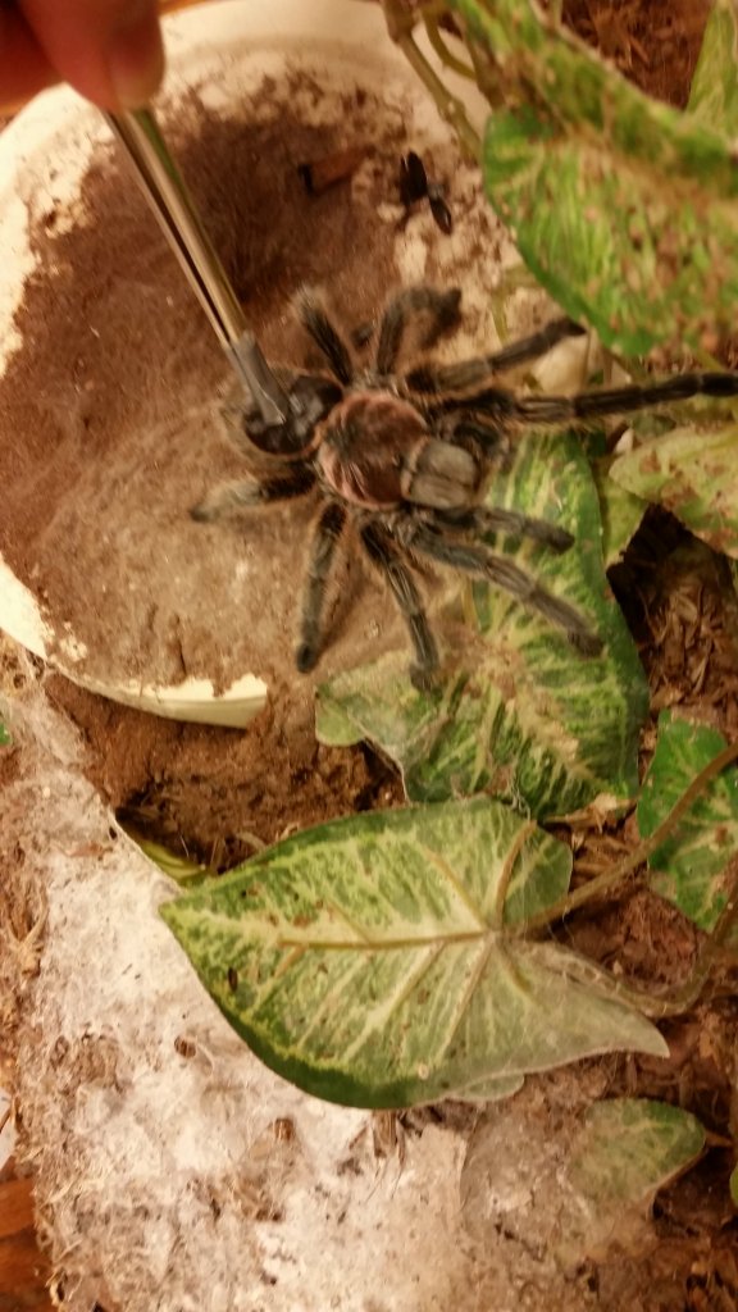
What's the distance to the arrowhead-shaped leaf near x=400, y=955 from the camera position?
About 12.6 inches.
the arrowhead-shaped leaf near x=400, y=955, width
About 2.6 inches.
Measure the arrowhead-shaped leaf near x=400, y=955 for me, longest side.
About 4.3 inches.
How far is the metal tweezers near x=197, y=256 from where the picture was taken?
About 12.3 inches.
